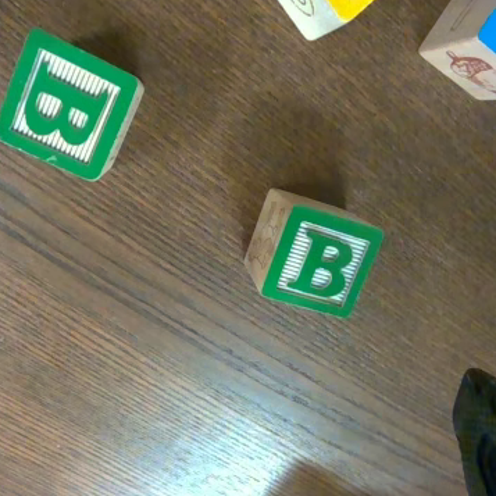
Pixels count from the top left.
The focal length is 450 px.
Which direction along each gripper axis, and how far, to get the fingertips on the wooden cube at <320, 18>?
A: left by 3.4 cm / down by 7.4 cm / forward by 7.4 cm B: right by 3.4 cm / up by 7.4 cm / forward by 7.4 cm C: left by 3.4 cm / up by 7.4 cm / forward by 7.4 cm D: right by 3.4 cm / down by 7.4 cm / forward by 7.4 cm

B

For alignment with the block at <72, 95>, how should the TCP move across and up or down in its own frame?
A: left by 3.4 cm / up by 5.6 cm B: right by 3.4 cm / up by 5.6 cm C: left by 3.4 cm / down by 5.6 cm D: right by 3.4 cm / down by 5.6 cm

A

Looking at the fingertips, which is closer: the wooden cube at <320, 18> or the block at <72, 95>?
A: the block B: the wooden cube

A

